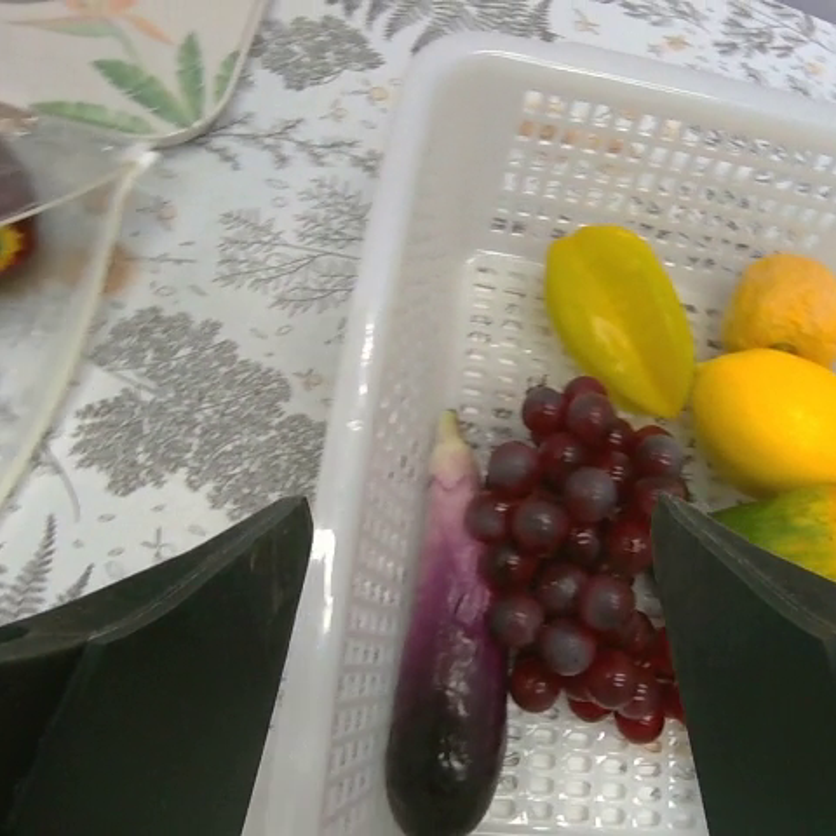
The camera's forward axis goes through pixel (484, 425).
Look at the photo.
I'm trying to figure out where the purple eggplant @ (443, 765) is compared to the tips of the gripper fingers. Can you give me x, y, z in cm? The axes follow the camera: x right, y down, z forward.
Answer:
(-1.3, 10.2, 9.2)
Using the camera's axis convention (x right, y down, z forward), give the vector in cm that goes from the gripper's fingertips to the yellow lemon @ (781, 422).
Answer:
(12.6, -2.0, 13.7)
